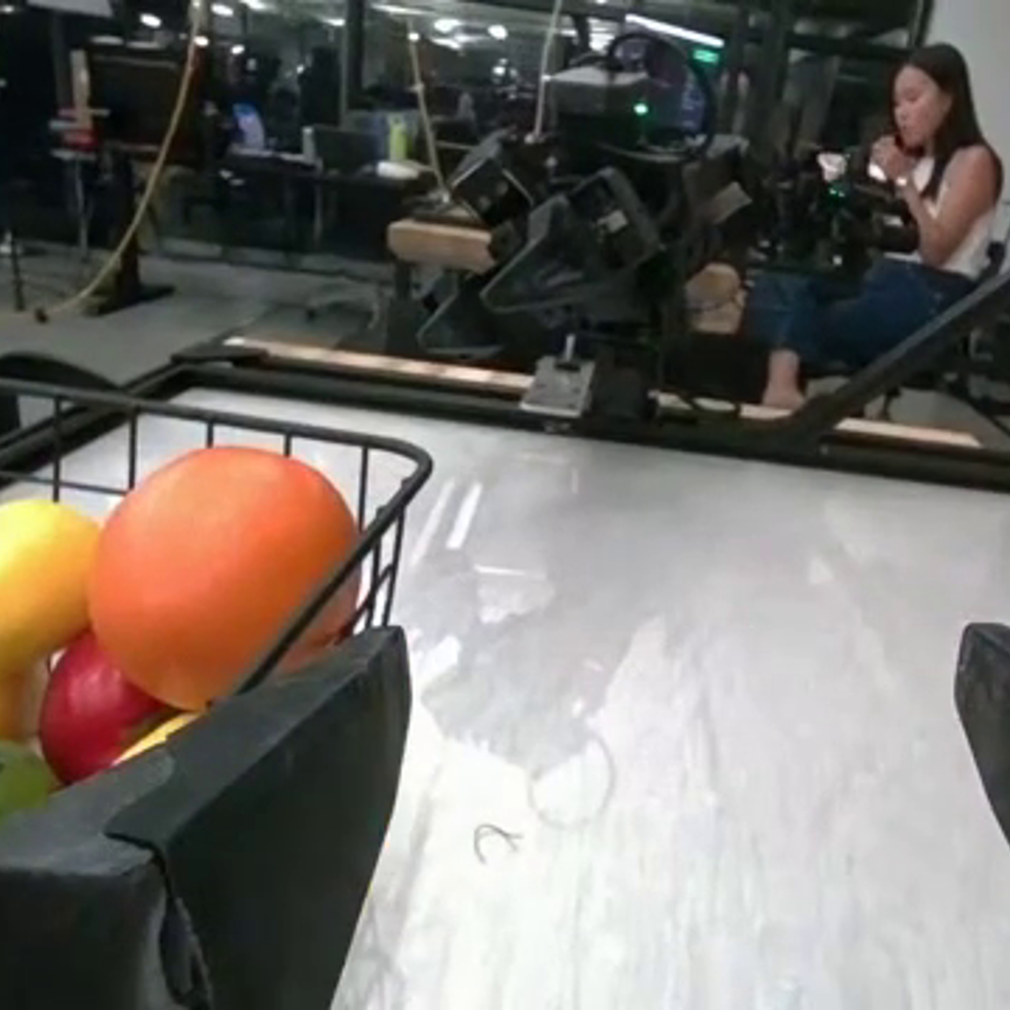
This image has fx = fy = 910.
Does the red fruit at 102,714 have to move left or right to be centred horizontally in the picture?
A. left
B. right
B. right
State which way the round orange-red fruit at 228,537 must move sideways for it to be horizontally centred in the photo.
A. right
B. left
A. right
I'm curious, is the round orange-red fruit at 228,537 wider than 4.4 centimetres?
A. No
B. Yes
B. Yes
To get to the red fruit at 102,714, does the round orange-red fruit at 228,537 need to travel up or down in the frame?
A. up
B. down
B. down
